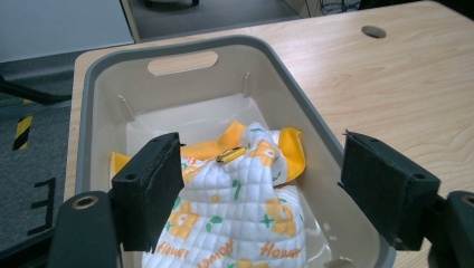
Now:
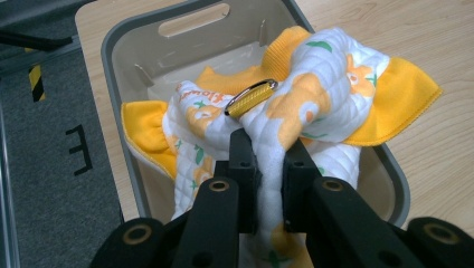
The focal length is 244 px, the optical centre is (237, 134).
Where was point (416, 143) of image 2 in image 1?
hidden
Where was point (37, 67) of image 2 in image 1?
[29, 118]
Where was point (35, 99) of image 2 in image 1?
[14, 148]
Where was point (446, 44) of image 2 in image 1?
[416, 112]
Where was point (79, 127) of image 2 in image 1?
[52, 180]
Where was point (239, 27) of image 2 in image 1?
[225, 76]
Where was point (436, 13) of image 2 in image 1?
[403, 88]
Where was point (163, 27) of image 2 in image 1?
[153, 64]
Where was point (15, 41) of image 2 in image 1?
[16, 92]
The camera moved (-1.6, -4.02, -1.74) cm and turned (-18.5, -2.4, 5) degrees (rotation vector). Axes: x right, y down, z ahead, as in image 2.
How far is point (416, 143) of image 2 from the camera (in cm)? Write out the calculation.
Same point in image 1: hidden, so can't triangulate
Depth by eye: about 27.8 cm
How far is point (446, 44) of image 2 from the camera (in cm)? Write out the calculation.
Same point in image 1: (416, 112)
Lens distortion: small
Without the rotation = (416, 112) rotated by (18.5, 2.4, -5) degrees = (445, 6)
Disparity in y = 6 - 44 = -38 px
Pixels from centre = 6 - 134 = -128 px
Depth = (focal length * move down - pixels from centre * move ahead) / disparity = (244 * (-4.02) - (-128) * (-1.74)) / (-38) = (-980.88 - 222.72) / (-38) = -1203.6 / (-38) = 31.7 cm
